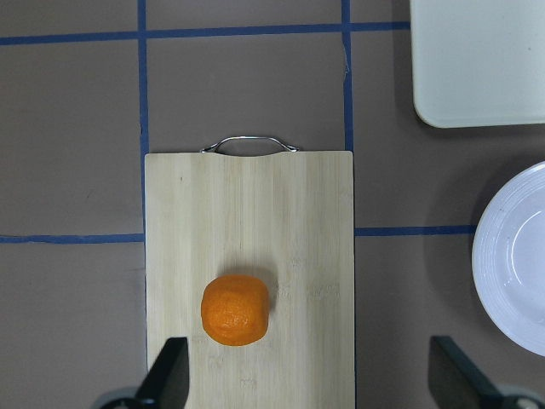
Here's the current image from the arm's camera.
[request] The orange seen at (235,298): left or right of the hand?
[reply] Hmm, left.
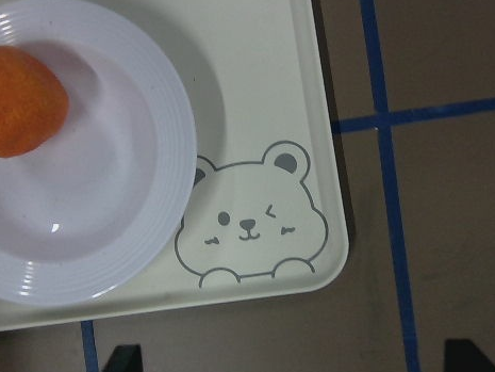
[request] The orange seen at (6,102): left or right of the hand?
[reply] Hmm, left.
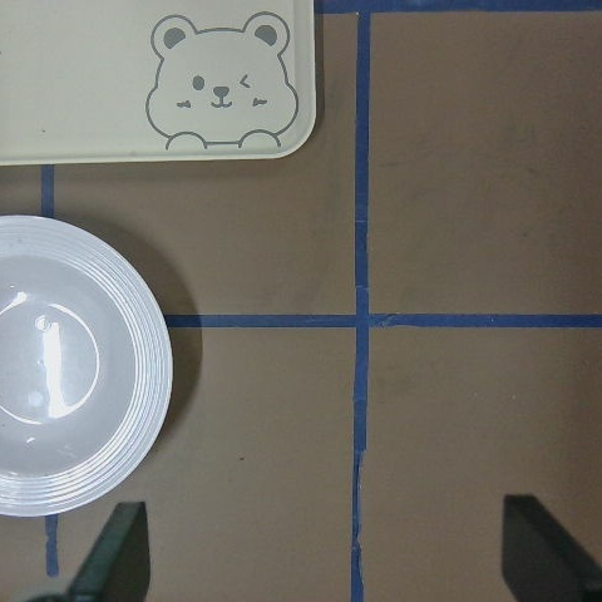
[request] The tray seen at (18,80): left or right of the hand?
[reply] Hmm, left.
